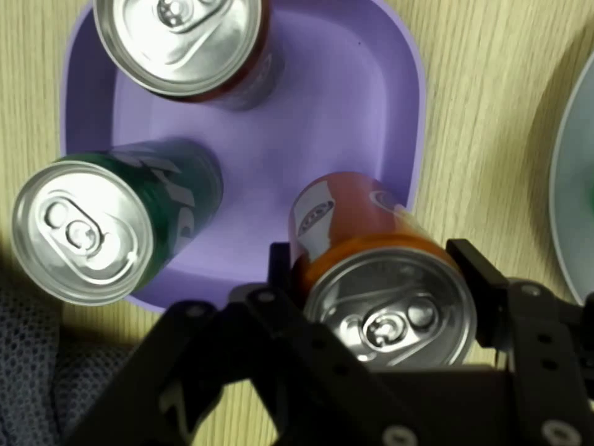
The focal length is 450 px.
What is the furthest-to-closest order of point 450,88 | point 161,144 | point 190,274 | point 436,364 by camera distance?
point 190,274, point 450,88, point 161,144, point 436,364

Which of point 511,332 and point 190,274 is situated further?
point 190,274

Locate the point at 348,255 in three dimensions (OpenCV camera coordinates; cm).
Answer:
(1.5, 1.0, 13.8)

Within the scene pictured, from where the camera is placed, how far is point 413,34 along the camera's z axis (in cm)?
24.2

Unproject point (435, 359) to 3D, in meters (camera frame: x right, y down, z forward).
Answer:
(0.043, 0.042, 0.142)

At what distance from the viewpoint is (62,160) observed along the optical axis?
152 mm

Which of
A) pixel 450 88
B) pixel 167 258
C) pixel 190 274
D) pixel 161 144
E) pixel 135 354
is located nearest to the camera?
pixel 135 354

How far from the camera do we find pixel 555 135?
0.250 m

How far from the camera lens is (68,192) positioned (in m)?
0.153

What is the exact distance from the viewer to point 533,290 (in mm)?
128

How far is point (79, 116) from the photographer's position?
0.232 metres

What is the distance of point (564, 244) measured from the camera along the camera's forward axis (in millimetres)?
258

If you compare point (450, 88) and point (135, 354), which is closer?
point (135, 354)

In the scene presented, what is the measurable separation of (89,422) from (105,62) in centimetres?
20.9

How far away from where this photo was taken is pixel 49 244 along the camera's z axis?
0.156 meters

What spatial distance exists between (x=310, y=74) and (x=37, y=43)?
0.152 m

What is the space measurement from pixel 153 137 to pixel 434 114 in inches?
6.17

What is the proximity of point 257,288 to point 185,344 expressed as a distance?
3.0 centimetres

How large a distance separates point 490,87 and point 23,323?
0.282m

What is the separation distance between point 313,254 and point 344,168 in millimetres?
120

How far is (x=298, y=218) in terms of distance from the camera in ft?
0.607

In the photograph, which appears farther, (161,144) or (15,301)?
(15,301)

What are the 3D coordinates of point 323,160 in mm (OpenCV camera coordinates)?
(15, -35, 256)
